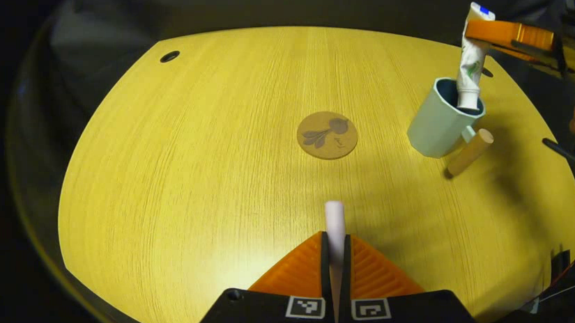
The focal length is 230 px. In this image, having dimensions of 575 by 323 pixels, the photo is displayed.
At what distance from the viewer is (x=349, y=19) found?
454mm

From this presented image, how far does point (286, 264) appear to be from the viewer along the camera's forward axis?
4.19 inches

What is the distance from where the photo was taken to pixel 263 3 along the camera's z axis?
1.405ft

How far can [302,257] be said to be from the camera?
0.372 feet

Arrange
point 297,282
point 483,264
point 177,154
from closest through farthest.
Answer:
point 297,282 < point 483,264 < point 177,154

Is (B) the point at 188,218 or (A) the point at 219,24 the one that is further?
(A) the point at 219,24

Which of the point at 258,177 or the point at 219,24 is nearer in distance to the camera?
the point at 258,177

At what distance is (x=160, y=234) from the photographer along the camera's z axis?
212mm

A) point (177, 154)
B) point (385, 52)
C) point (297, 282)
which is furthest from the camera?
point (385, 52)

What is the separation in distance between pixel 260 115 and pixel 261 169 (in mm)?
91

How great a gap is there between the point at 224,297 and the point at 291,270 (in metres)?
0.040

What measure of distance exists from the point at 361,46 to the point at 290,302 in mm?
489

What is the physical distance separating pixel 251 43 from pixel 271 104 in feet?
0.757

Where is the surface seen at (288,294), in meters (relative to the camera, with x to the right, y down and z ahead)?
(-0.004, 0.065, 0.081)

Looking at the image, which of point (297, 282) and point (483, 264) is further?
point (483, 264)

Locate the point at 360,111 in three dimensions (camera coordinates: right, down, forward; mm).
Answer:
(99, -79, 287)

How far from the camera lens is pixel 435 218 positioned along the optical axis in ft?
0.653

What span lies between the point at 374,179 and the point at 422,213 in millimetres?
70

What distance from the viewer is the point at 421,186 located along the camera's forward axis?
0.222 meters

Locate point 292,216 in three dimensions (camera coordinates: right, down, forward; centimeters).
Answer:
(0.3, 6.2, 21.7)

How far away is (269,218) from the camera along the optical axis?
0.218 meters

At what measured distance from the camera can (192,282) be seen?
7.23 inches

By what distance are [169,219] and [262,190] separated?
11.9 cm
